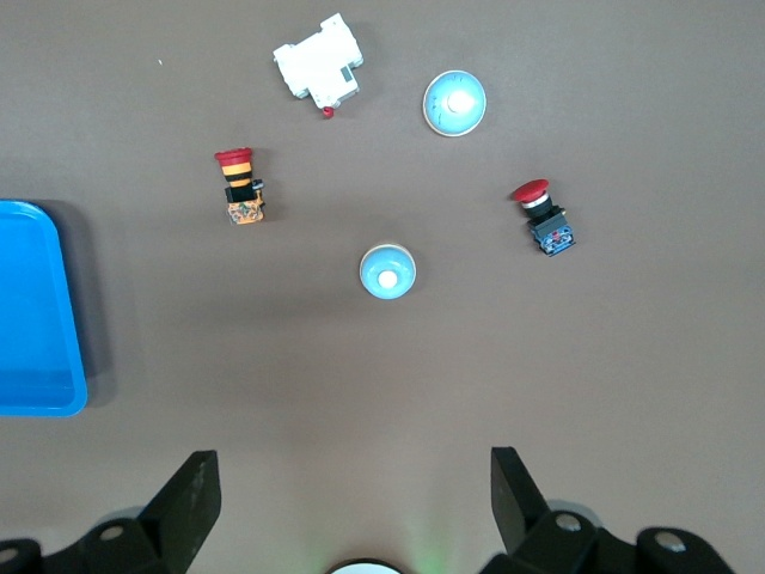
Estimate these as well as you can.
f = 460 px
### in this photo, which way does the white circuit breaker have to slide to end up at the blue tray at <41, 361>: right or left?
Left.

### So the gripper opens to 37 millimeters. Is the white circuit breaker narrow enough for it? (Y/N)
N.

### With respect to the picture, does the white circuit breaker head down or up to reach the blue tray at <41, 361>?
Down.

